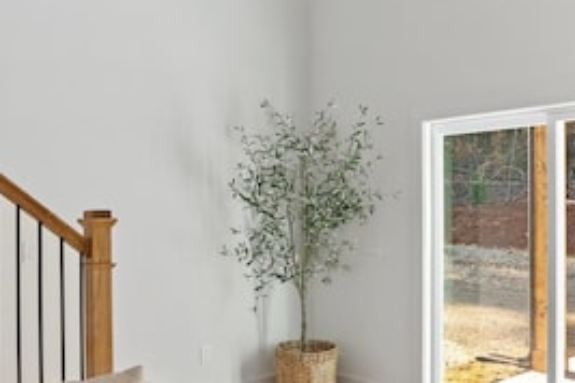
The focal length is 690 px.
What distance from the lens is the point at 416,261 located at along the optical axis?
4.59 m

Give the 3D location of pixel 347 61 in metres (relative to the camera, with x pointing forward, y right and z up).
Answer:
(5.07, 0.44, 0.94)

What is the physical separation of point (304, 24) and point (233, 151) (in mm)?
1205

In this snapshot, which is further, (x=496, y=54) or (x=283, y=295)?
(x=283, y=295)

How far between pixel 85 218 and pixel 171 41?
1.97 meters

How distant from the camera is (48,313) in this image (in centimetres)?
400

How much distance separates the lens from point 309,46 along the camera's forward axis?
5.36m

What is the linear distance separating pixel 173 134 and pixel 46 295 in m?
1.32

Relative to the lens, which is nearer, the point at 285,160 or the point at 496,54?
the point at 496,54

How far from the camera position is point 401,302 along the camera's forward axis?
185 inches

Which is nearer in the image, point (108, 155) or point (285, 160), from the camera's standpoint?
point (108, 155)

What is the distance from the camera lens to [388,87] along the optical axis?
15.7 feet

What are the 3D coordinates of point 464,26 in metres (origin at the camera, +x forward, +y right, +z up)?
(4.30, 1.10, 1.01)

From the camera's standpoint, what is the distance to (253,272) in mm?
4964

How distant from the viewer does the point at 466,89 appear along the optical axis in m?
4.28

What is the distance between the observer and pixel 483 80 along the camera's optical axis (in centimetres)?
419

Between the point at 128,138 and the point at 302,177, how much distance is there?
1.33 m

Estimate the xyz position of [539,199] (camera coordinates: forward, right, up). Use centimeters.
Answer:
(404, 149, -5)

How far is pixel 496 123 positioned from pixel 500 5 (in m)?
0.70

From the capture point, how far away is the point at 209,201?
4776mm

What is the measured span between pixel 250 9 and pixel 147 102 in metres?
1.12
